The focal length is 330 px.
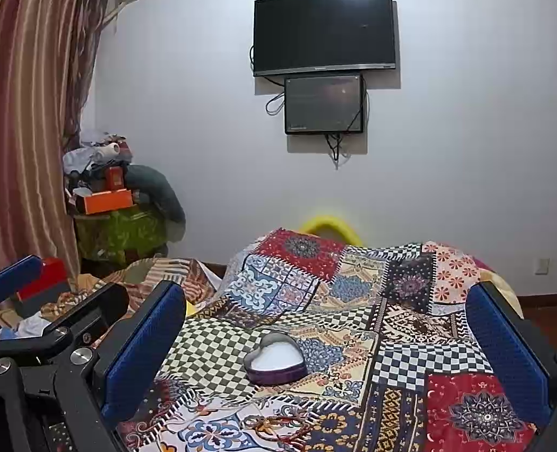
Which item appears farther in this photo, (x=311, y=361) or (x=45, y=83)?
(x=45, y=83)

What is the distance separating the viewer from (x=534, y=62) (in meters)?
1.136

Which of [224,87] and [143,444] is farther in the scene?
[224,87]

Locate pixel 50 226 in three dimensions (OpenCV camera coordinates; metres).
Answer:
(-1.376, 0.038, 1.667)

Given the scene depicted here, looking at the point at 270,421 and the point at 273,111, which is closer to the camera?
the point at 270,421

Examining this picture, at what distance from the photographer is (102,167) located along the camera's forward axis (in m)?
1.652

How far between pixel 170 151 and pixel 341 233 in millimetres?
1130

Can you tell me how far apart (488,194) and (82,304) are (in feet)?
5.600

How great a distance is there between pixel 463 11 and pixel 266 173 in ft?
4.431

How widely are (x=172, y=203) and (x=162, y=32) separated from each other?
109.5 centimetres

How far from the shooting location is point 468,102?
4.350ft

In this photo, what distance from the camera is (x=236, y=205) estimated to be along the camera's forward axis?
1877 mm

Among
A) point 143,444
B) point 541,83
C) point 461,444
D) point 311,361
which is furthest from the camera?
point 541,83

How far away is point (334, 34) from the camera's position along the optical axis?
1396 millimetres

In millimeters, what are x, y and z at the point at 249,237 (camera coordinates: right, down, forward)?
(-167, 68, 1905)

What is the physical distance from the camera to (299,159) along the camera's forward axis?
1.689 meters

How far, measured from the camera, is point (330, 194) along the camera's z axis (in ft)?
5.529

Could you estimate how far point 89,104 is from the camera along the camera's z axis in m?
2.050

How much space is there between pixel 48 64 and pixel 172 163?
1.107 m

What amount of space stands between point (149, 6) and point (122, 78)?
1.735 feet

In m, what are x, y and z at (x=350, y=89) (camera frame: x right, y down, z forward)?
(0.330, -0.640, 1.442)

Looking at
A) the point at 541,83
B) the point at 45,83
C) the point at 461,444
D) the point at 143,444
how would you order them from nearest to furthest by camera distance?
the point at 461,444 → the point at 143,444 → the point at 541,83 → the point at 45,83

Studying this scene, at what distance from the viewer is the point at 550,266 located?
137.3 cm
